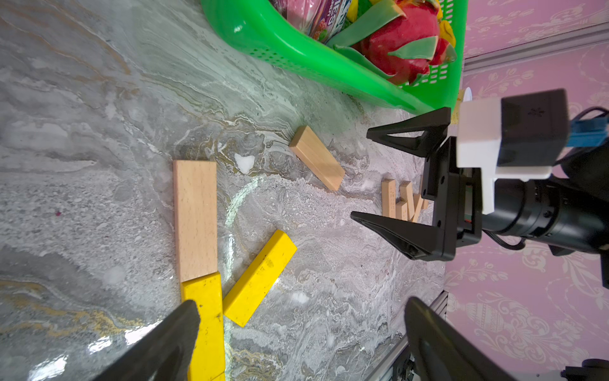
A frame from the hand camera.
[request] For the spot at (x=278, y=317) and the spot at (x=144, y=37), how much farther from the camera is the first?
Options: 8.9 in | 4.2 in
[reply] 4.2 in
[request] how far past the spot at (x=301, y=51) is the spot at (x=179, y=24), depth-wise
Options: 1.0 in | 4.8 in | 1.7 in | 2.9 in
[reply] 1.7 in
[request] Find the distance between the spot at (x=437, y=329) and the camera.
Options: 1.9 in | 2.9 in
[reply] 2.9 in
